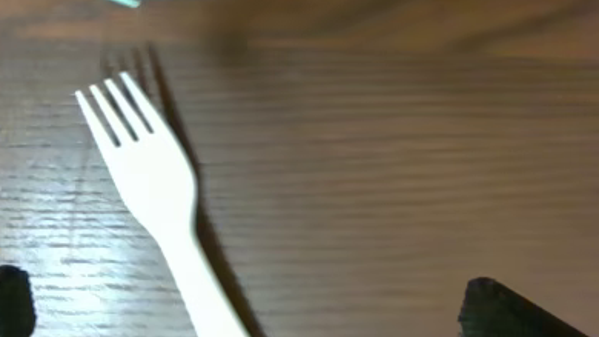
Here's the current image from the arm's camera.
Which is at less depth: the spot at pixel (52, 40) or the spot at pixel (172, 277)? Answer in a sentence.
Between the spot at pixel (52, 40) and the spot at pixel (172, 277), the one closer to the camera is the spot at pixel (52, 40).
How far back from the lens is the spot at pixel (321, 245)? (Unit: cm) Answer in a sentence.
The spot at pixel (321, 245) lies at roughly 18.4 cm from the camera.
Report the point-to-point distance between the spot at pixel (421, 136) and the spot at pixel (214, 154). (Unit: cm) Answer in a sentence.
Going straight from the spot at pixel (421, 136) to the spot at pixel (214, 154) covers 7.1 cm.
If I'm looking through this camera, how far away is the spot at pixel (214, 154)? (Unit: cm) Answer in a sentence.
The distance between the lens and the spot at pixel (214, 154) is 17.0 cm.
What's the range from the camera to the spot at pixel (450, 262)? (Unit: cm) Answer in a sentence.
Seen from the camera, the spot at pixel (450, 262) lies at a depth of 19.1 cm.
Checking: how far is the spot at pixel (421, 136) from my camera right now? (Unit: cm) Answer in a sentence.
The depth of the spot at pixel (421, 136) is 17.6 cm.
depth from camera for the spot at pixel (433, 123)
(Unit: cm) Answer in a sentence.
In this image, the depth of the spot at pixel (433, 123) is roughly 17.5 cm.
